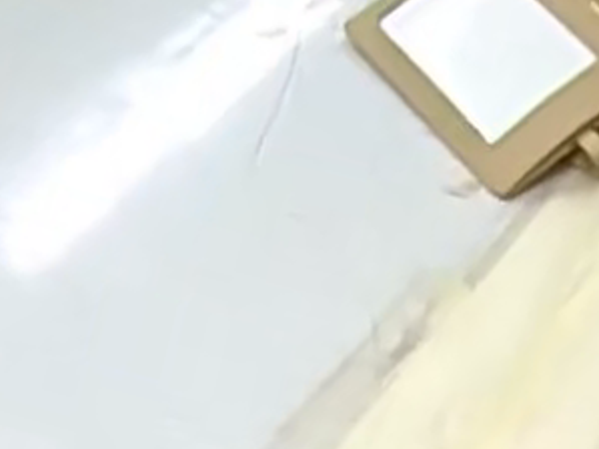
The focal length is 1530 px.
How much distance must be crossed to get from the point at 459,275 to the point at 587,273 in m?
0.041

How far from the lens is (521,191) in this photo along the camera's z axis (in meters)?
0.513

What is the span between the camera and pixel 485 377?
0.458 meters

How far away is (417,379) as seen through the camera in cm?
46.1

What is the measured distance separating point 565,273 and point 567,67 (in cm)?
7.9

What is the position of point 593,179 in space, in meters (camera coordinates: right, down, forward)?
(0.100, -0.015, 0.515)

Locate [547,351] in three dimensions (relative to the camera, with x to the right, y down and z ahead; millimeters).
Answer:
(75, 39, 462)

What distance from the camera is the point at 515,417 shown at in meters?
0.445

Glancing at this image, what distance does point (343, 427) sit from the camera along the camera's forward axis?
45.0 cm

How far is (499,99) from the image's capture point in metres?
0.529

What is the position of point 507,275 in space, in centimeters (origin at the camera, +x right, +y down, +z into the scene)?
(6.6, 1.6, 48.7)

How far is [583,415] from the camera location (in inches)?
17.40

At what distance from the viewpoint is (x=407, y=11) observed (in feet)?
1.868

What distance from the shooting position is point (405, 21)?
0.567 m
